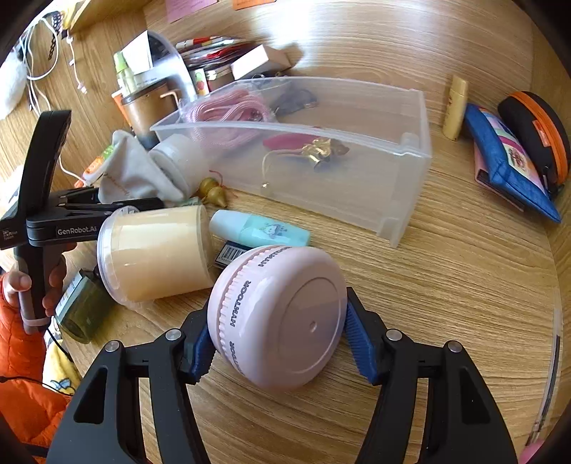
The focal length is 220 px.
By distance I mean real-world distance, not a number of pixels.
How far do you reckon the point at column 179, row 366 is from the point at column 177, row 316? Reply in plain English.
It comes to 8.3cm.

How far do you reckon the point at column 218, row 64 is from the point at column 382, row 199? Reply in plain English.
It comes to 33.4cm.

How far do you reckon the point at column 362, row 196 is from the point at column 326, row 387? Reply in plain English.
It comes to 11.9cm.

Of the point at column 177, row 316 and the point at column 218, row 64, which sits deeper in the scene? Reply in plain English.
Probably the point at column 218, row 64.

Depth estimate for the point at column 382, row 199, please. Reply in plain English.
Approximately 12.9cm.

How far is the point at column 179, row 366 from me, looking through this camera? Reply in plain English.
Looks like 6.1cm.

